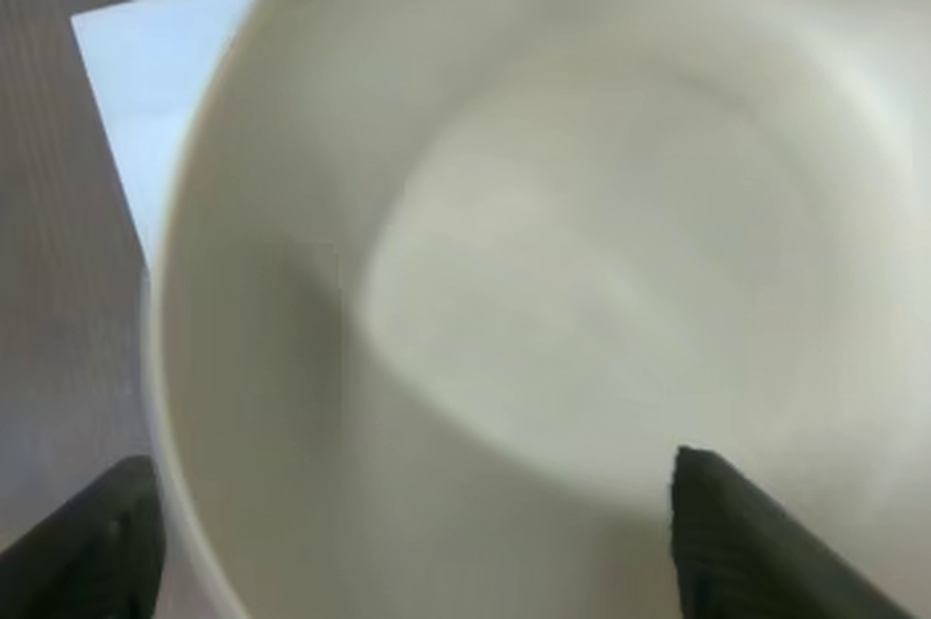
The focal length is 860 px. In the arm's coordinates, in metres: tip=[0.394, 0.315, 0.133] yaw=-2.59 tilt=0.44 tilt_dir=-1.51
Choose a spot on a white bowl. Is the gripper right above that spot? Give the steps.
White bowl: at (659, 178)
Spot straight below the gripper: (303, 326)
Offset right in the image ≈ 0.093 m
Offset up in the image ≈ 0.032 m
Image right, in the arm's axes = (cos(yaw), sin(yaw)) = (cos(-2.59), sin(-2.59)) = (-0.852, -0.524)
Image up, in the arm's axes = (-sin(yaw), cos(yaw)) = (0.524, -0.852)
Move = offset right × image right + offset up × image up = 0.093 × (-0.852, -0.524) + 0.032 × (0.524, -0.852) = (-0.062, -0.076) m
New position = tip + move = (0.394, 0.315) + (-0.062, -0.076) = (0.332, 0.239) m
Length of the move = √((-0.062)² + (-0.076)²) = 0.098 m
Lined up (within 0.02 m)? 0.098 ≥ 0.02, so no
